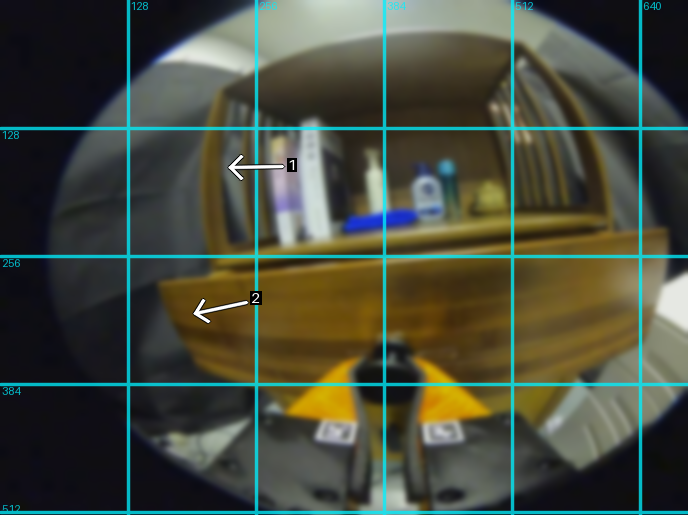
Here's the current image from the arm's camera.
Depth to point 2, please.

22.5 cm.

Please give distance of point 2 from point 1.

88.8 cm.

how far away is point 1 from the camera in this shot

86.7 cm.

